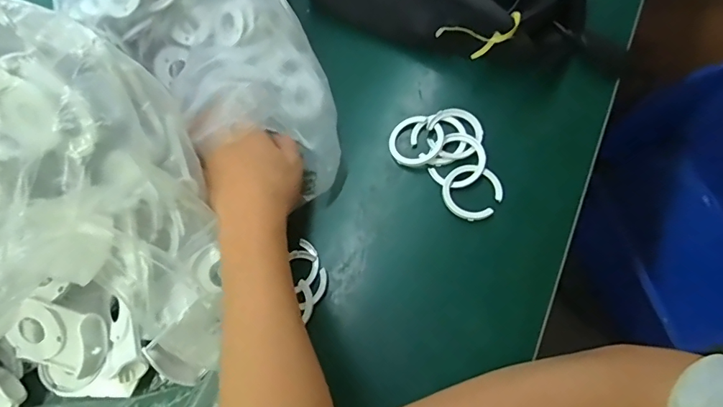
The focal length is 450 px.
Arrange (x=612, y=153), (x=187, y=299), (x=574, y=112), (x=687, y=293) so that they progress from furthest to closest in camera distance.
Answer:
(x=612, y=153)
(x=687, y=293)
(x=574, y=112)
(x=187, y=299)

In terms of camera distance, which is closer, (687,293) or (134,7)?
(134,7)

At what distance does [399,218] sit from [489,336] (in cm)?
12.5

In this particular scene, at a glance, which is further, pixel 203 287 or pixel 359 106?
pixel 359 106

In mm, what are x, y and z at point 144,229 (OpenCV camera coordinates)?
(-179, 21, 372)

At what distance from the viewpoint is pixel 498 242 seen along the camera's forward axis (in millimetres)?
386

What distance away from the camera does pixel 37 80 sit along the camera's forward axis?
0.338 m

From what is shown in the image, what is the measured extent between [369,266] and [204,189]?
15.7cm

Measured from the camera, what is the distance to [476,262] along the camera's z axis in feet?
1.255

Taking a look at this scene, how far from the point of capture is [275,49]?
43.6cm

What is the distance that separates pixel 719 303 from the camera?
3.697ft

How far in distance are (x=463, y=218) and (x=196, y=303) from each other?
0.230m

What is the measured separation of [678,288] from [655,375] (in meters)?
1.124

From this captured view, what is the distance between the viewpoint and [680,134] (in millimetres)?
1181

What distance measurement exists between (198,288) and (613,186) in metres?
1.277

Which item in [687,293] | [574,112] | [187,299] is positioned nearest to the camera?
[187,299]

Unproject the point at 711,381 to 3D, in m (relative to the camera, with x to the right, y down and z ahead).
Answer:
(0.203, 0.103, 0.261)

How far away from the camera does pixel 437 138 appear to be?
41.7cm

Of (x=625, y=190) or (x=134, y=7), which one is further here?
(x=625, y=190)

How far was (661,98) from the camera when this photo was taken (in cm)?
116.9

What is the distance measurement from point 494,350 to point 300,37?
0.339 metres

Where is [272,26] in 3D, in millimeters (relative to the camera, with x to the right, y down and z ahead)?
(-87, -172, 439)

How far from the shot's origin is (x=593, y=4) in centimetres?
65.1
